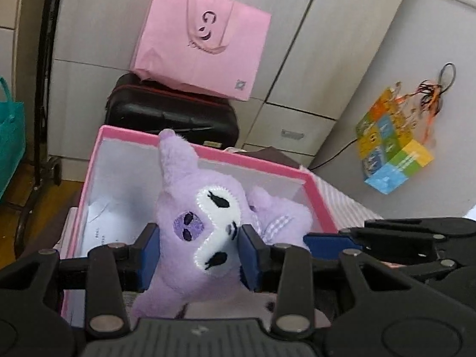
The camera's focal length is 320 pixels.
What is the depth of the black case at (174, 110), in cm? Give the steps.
Real size ≈ 34.6 cm
Edge pixels: (109, 96), (237, 124)
Apparent size = √((237 − 109)² + (124 − 96)²) = 131 px
Distance = focal length × real size ÷ apparent size = 320 × 34.6 ÷ 131 = 84.5 cm
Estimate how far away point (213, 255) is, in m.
0.143
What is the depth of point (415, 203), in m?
0.738
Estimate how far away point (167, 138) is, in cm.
18.3
